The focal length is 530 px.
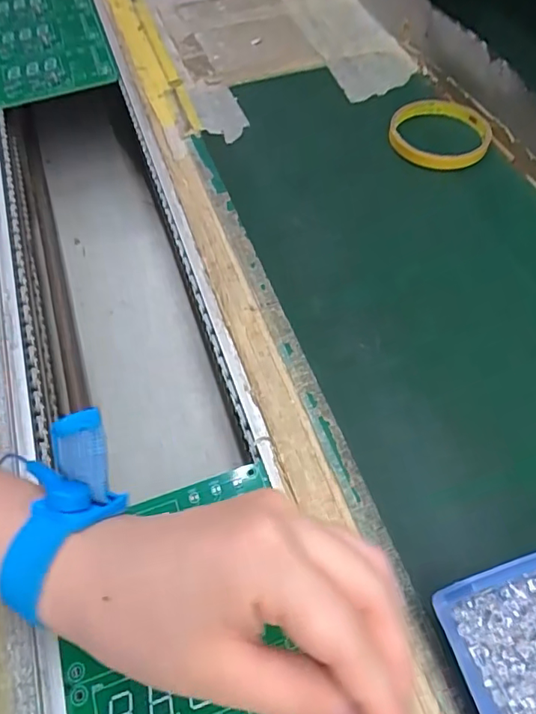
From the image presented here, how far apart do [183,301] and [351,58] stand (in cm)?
29.3

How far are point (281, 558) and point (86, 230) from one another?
52.3 cm

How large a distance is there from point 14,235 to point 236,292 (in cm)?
20.2

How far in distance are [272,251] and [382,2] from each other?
0.326 meters

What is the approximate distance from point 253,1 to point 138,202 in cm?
25.9

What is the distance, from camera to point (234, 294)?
36.8 centimetres

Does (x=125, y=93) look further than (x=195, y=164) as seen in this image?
Yes

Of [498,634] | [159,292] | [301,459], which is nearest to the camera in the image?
[498,634]

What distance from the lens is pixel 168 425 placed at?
456 mm

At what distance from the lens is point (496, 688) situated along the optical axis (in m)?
0.227

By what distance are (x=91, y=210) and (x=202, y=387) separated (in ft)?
0.939

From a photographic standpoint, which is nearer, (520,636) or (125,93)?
(520,636)

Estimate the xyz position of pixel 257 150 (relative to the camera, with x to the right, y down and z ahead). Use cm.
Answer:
(-0.9, -18.1, 46.2)

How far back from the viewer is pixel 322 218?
42.0 centimetres

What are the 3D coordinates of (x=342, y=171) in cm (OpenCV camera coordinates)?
(6.3, -15.7, 44.3)

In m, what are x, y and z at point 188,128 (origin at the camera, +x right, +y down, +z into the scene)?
(-0.071, -0.203, 0.468)

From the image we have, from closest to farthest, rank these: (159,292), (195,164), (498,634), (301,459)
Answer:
(498,634), (301,459), (195,164), (159,292)

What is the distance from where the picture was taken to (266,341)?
344 millimetres

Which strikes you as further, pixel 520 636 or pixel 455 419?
pixel 455 419

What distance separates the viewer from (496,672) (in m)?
0.230

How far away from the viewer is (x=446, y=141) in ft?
1.450

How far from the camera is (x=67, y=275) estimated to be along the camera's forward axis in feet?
1.805

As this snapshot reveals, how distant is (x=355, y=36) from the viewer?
0.532 m
